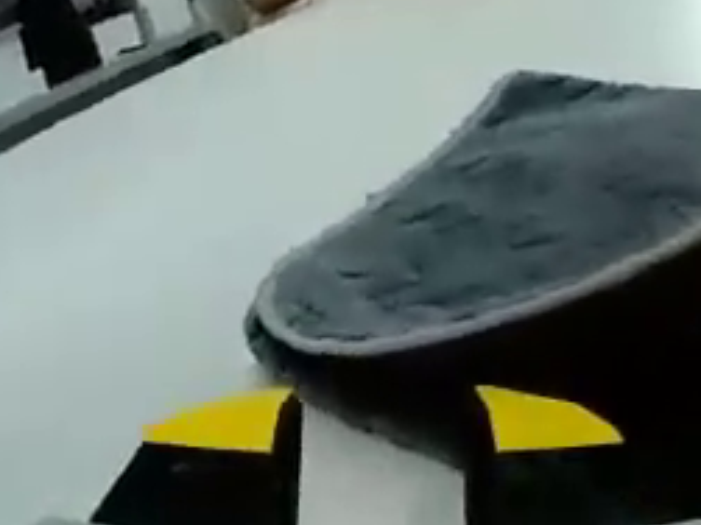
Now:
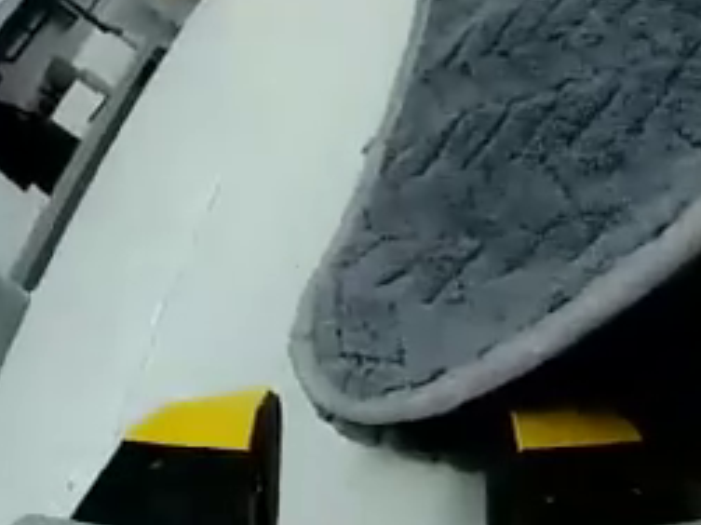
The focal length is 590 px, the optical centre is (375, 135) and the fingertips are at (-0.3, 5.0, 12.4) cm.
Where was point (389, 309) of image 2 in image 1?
[343, 291]
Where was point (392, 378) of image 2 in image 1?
[330, 329]
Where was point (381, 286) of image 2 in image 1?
[343, 276]
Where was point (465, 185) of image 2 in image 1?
[429, 243]
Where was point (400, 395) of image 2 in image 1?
[333, 340]
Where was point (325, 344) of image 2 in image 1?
[286, 292]
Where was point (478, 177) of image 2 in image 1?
[440, 242]
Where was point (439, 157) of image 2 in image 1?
[422, 221]
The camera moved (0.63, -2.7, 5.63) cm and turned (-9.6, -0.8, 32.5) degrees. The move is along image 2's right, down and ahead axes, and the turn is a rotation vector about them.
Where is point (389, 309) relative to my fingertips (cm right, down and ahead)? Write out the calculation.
In image 1: (343, 291)
Lens distortion: small
With the camera's turn undone = (343, 291) rotated by (9.6, 0.8, -32.5) degrees = (411, 185)
Parallax in y = 185 - 309 = -124 px
Pixels from centre = 185 - 135 = 50 px
Depth = (focal length × move down - pixels from centre × move ahead) / parallax = (590 × (-2.7) - 50 × 5.63) / (-124) = (-1593 - 281.5) / (-124) = -1874.5 / (-124) = 15.1 cm
Right of the camera ≈ 0.4 cm
Down from the camera ≈ 4.6 cm
From the fingertips = (right, down, depth) - fingertips = (0.4, 4.6, 15.1) - (-0.3, 5.0, 12.4) = (0.7, -0.4, 2.7) cm
Is that point where the fingertips would close? no
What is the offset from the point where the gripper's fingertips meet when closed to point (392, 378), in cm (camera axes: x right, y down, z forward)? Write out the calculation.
In image 1: (330, 329)
Lens distortion: large, but it has little effect on this depth
With the camera's turn undone = (330, 329) rotated by (9.6, 0.8, -32.5) degrees = (420, 221)
Parallax in y = 221 - 378 = -157 px
Pixels from centre = 221 - 135 = 86 px
Depth = (focal length × move down - pixels from centre × move ahead) / parallax = (590 × (-2.7) - 86 × 5.63) / (-157) = (-1593 - 484.18) / (-157) = -2077.18 / (-157) = 13.2 cm
Right of the camera ≈ 0.4 cm
Down from the camera ≈ 5.8 cm
From the fingertips = (right, down, depth) - fingertips = (0.4, 5.8, 13.2) - (-0.3, 5.0, 12.4) = (0.7, 0.8, 0.8) cm
Is that point where the fingertips would close? maybe
